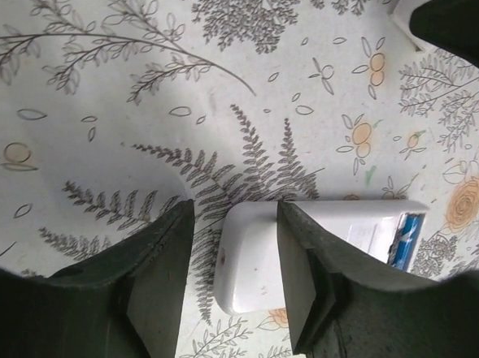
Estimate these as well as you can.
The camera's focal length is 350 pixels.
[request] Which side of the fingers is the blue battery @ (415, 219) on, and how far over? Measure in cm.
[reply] Right: 10.8 cm
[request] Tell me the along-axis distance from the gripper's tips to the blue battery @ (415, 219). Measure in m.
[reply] Roughly 0.028 m
